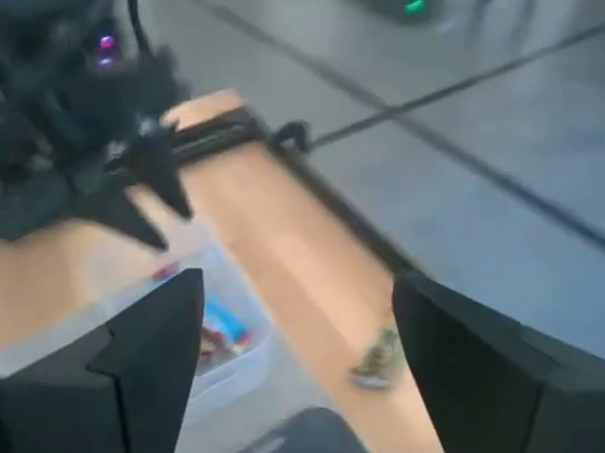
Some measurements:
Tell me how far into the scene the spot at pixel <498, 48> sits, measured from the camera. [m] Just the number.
2.97
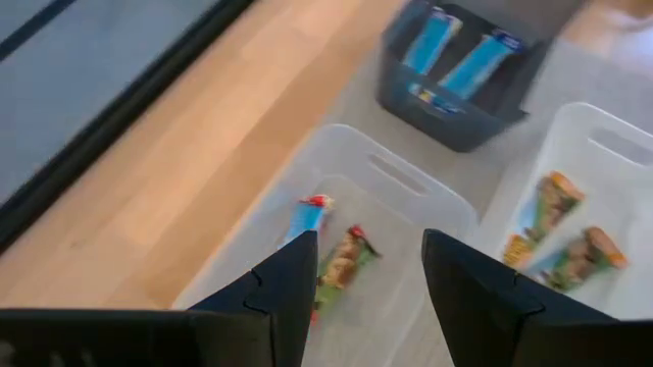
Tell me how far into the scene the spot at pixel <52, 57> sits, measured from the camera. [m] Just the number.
1.27
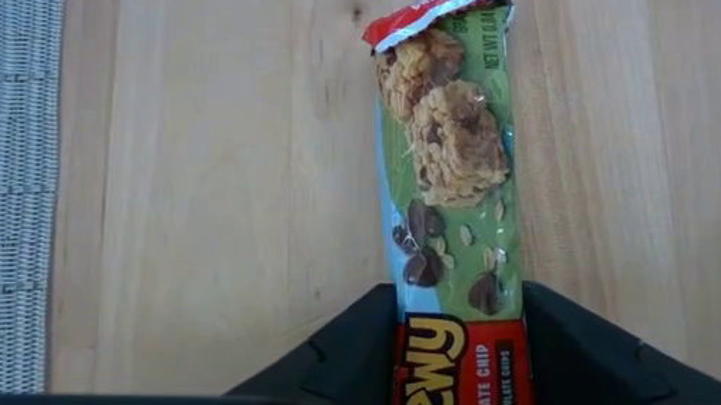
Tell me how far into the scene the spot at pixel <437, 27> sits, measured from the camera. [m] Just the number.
0.10
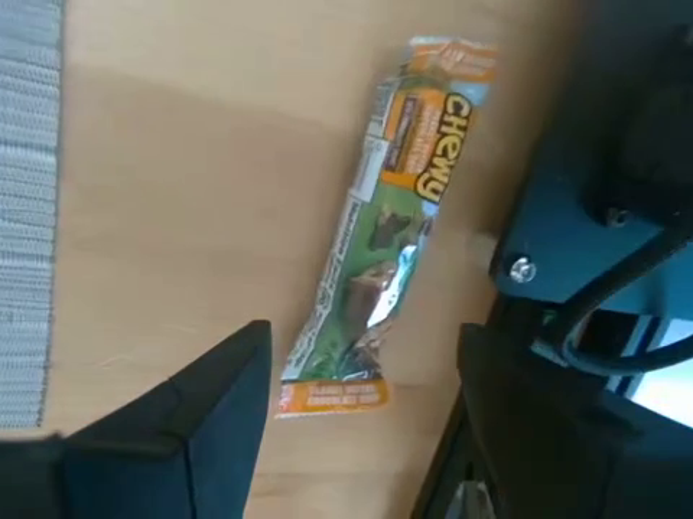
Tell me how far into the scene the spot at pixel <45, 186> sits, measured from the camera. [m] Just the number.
0.13
